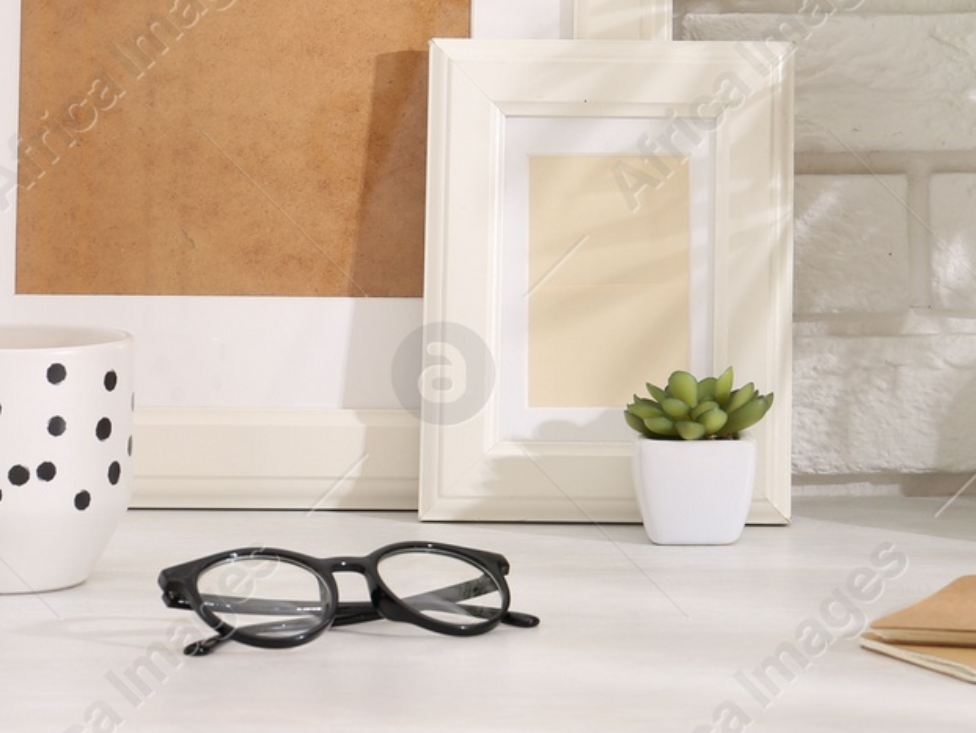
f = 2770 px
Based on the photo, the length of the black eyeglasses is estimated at 14.0 cm.
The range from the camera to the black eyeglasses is 102.8 cm.
